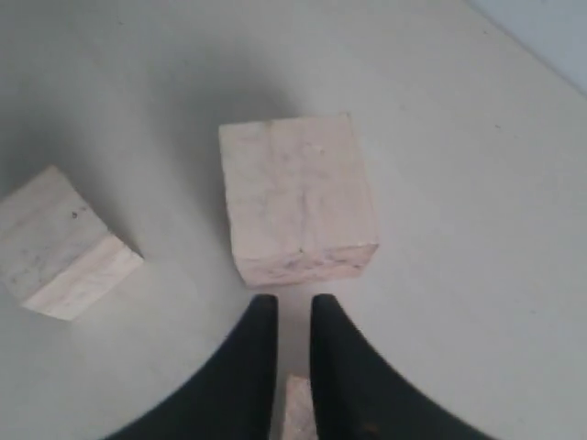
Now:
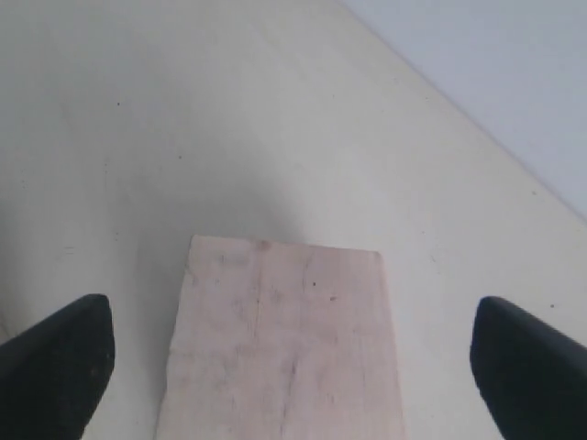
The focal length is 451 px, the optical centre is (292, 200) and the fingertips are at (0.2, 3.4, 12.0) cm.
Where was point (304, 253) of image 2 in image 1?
[298, 124]
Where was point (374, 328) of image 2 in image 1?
[351, 166]
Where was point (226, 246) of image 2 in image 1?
[243, 130]
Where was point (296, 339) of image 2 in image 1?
[302, 181]
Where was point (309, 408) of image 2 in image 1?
[318, 218]
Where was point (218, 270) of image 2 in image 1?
[242, 147]
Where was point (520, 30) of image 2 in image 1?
out of view
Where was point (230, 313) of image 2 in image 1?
[257, 172]
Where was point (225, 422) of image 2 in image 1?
[269, 233]
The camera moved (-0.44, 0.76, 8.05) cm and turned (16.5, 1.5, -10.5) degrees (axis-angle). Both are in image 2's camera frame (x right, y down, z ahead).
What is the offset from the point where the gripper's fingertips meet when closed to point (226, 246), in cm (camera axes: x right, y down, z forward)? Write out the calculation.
Same point in image 1: (243, 130)
Lens distortion: small
With the camera's turn undone = (243, 130) rotated by (-16.5, -1.5, 10.5) degrees = (233, 251)
Parallax in x = 233 - 226 = 7 px, too small to triangulate
Estimated depth ~ 17.4 cm
Right of the camera = (x - centre x) * depth / focal length = (226 - 292) * 17.4 / 451 = -2.5 cm
Down from the camera = (y - centre y) * depth / focal length = (246 - 200) * 17.4 / 451 = 1.8 cm
Offset = (right, down, depth) - fingertips = (-2.5, 1.8, 17.4) - (0.2, 3.4, 12.0) = (-2.7, -1.6, 5.4) cm
Between the fingers? no
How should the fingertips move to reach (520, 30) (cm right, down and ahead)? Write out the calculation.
Same point in image 1: out of view, so can't triangulate
Estimated depth ~ 27.6 cm
Right of the camera ~ 13.8 cm
Down from the camera ~ -10.3 cm
Offset = (right, down, depth) - fingertips = (13.8, -10.3, 27.6) - (0.2, 3.4, 12.0) = (13.6, -13.7, 15.6) cm
Between the fingers? no
